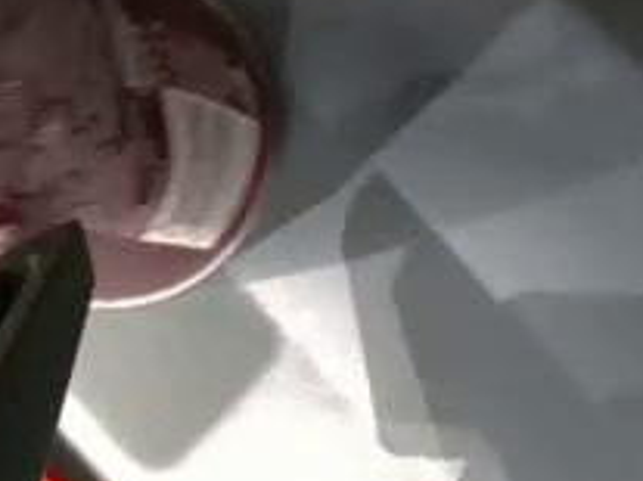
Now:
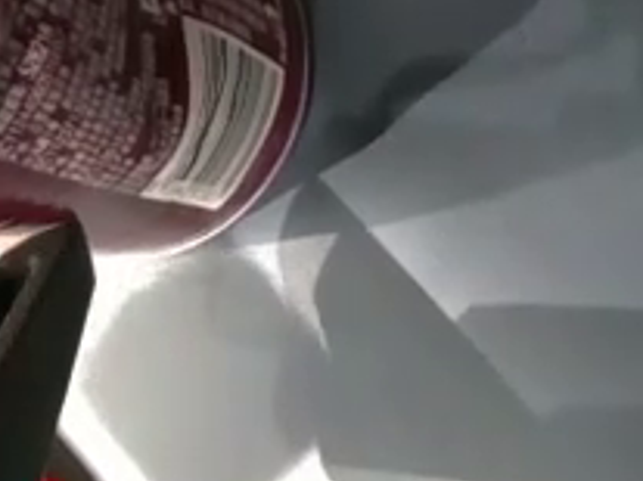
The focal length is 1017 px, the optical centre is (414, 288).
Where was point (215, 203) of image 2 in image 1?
[206, 243]
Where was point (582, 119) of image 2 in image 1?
[524, 152]
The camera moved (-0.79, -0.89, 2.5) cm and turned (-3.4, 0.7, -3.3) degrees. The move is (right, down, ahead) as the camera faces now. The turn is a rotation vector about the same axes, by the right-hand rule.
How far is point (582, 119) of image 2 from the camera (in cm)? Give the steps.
In image 1: (524, 152)
Lens distortion: small
Corrected for the turn = (524, 152) rotated by (3.4, -0.7, 3.3) degrees = (522, 97)
Parallax in x = 522 - 582 = -60 px
Pixels from centre = 522 - 414 = 108 px
Depth = (focal length * move right - pixels from centre * move ahead) / parallax = (1017 * (-0.79) - 108 * 2.5) / (-60) = (-803.43 - 270) / (-60) = -1073.43 / (-60) = 17.9 cm
